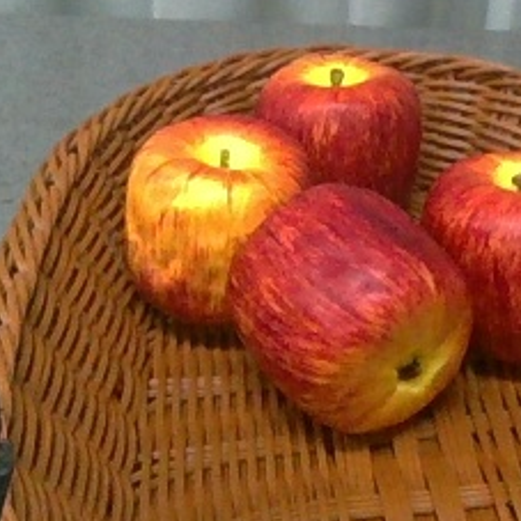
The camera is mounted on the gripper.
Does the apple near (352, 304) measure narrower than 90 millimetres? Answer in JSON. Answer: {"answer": true}
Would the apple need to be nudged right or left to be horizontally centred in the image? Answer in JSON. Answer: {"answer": "left"}
